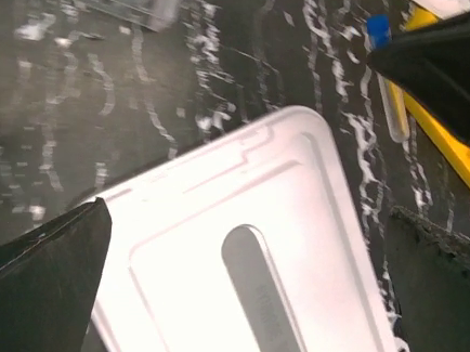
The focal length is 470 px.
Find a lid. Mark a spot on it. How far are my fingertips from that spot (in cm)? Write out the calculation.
Where the fingertips would meet: at (242, 213), depth ≈ 14.9 cm
Lid: at (240, 317), depth ≈ 34.3 cm
Forward = object depth - fingertip depth = 34.3 - 14.9 = 19.4 cm
Right of the fingertips ≈ -0.5 cm
Down from the fingertips ≈ 10.0 cm
Straight-line distance = sqrt(forward^2 + right^2 + down^2) = sqrt(19.4^2 + (-0.5)^2 + 10.0^2) = 21.8 cm
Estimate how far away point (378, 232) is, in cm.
42.3
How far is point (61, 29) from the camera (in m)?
0.288
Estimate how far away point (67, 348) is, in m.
0.117
